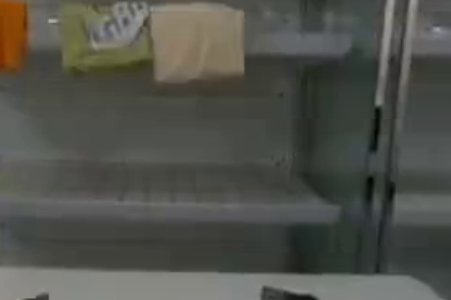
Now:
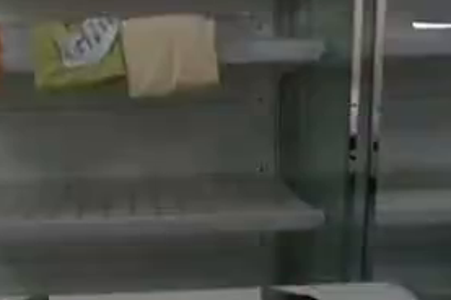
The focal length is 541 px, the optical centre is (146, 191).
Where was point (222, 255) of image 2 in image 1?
[233, 246]
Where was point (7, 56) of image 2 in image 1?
[34, 35]
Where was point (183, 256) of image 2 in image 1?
[194, 245]
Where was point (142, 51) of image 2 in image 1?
[169, 38]
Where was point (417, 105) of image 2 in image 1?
[439, 108]
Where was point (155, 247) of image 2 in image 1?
[168, 234]
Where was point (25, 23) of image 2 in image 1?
[52, 3]
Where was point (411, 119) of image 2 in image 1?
[431, 122]
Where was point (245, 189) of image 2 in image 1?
[261, 182]
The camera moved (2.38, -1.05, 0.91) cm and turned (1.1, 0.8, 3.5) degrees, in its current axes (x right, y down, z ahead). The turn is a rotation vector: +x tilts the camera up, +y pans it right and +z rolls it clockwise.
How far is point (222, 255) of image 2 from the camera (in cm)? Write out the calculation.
In image 1: (233, 246)
Lens distortion: small
Corrected for the turn = (233, 246) rotated by (-1.1, -0.8, -3.5) degrees = (229, 251)
Parallax in x = 229 − 222 = 7 px, too small to triangulate
Depth by eye ≈ 156.6 cm
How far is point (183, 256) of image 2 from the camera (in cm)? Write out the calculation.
In image 1: (194, 245)
Lens distortion: small
Corrected for the turn = (194, 245) rotated by (-1.1, -0.8, -3.5) degrees = (190, 253)
Parallax in x = 190 − 183 = 7 px, too small to triangulate
Depth by eye ≈ 156.6 cm
